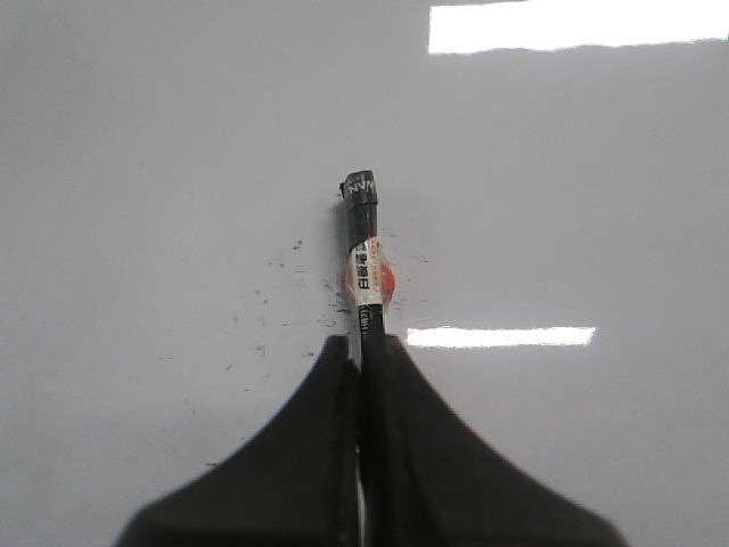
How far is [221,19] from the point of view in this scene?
37.7 centimetres

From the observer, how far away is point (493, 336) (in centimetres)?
33.6

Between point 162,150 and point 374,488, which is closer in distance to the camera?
point 374,488

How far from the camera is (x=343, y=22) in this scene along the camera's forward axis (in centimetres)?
37.7

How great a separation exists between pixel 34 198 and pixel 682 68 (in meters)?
0.425

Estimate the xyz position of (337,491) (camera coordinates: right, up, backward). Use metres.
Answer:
(-0.003, -0.028, -0.064)

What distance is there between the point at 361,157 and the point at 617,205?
0.164 meters

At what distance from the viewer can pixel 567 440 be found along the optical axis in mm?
324

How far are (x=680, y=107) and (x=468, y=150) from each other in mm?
140

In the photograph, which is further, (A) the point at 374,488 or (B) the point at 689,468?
(B) the point at 689,468

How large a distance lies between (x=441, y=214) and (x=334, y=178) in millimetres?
72

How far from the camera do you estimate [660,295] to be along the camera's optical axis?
0.341 m

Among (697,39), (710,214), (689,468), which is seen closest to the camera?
(689,468)

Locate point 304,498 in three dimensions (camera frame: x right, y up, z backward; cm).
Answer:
(-0.7, -2.7, -6.2)

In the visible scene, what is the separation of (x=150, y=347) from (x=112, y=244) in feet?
0.225

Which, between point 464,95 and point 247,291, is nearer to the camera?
point 247,291

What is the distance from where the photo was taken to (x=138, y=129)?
362 mm

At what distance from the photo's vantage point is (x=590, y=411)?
0.327 meters

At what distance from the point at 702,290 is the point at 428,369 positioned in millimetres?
173

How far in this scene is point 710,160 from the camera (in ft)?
1.172

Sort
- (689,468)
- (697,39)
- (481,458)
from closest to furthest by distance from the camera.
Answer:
(481,458)
(689,468)
(697,39)

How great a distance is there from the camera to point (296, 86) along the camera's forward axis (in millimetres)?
368

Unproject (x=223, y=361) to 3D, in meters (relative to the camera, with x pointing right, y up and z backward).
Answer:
(-0.084, -0.067, -0.333)
